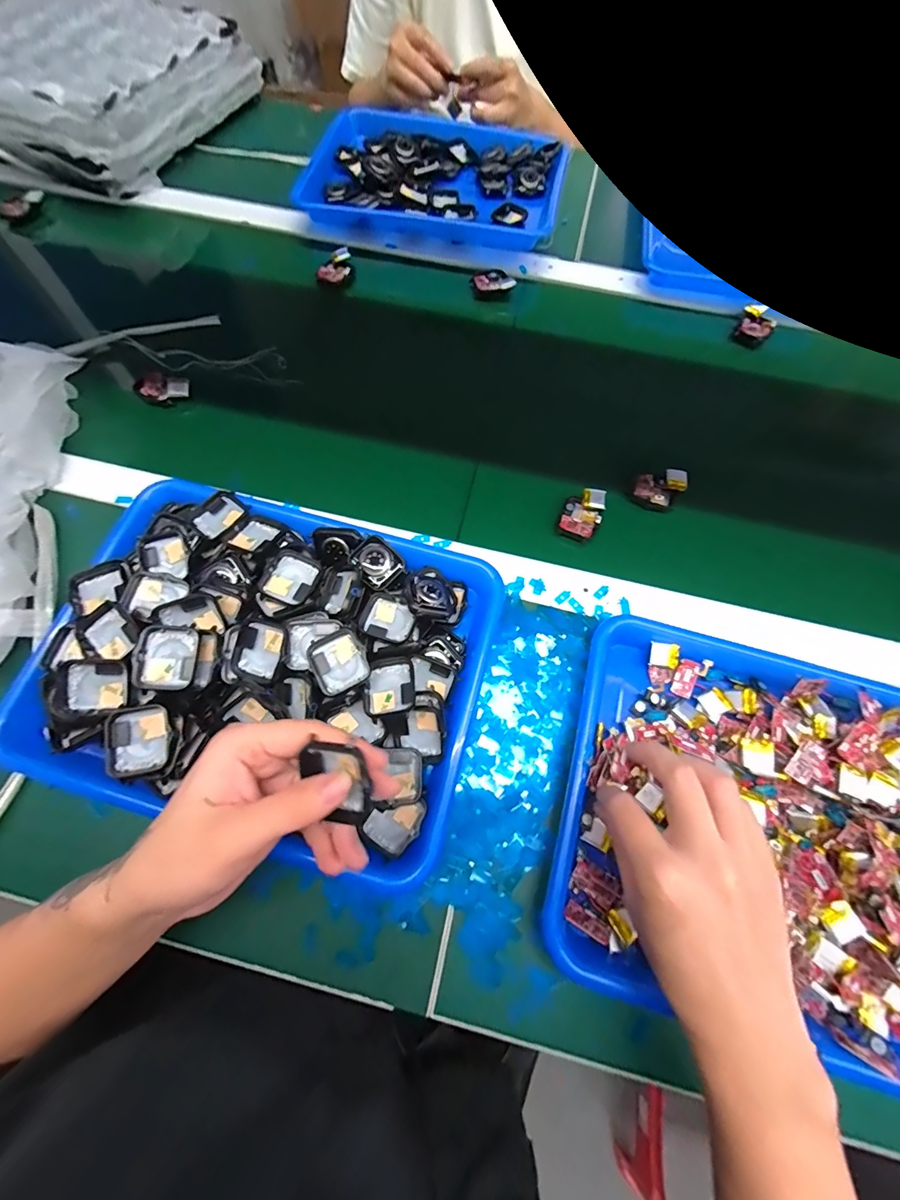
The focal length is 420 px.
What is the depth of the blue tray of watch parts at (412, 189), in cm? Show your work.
Edge pixels: (309, 159), (559, 201)
True size ≈ 34.2 cm
Size in the image = √((559 - 309)² + (201 - 159)²) = 254 px
Depth = focal length × true size / size in the image = 420 × 34.2 / 254 = 56.6 cm
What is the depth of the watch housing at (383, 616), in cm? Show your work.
Edge pixels: (358, 620), (415, 619)
True size ≈ 4.5 cm
Size in the image = √((415 - 358)² + (620 - 619)²) = 57 px
Depth = focal length × true size / size in the image = 420 × 4.5 / 57 = 33.2 cm
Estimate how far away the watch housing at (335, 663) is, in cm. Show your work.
Edge pixels: (325, 636), (350, 690)
True size ≈ 4.4 cm
Size in the image = √((350 - 325)² + (690 - 636)²) = 60 px
Depth = focal length × true size / size in the image = 420 × 4.4 / 60 = 30.8 cm
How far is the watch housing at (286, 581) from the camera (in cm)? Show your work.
Edge pixels: (301, 554), (279, 603)
True size ≈ 4.3 cm
Size in the image = √((301 - 279)² + (603 - 554)²) = 54 px
Depth = focal length × true size / size in the image = 420 × 4.3 / 54 = 33.4 cm
